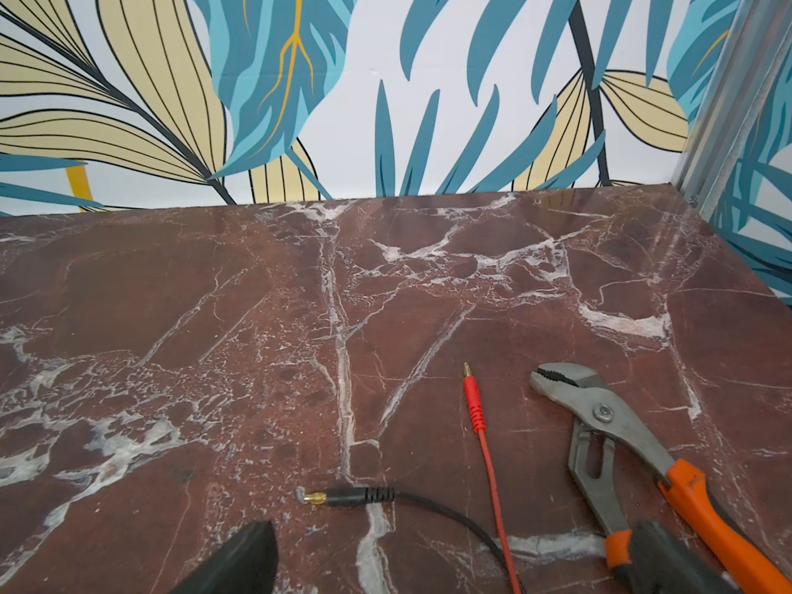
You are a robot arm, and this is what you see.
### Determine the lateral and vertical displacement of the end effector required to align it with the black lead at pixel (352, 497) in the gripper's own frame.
left 5.1 centimetres, down 7.0 centimetres

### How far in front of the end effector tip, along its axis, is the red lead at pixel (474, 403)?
about 12.1 centimetres

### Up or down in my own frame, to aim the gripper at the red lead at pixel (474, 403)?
down

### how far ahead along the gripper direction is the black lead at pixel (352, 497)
about 7.2 centimetres

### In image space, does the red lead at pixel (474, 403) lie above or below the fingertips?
above

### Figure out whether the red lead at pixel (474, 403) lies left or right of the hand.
right

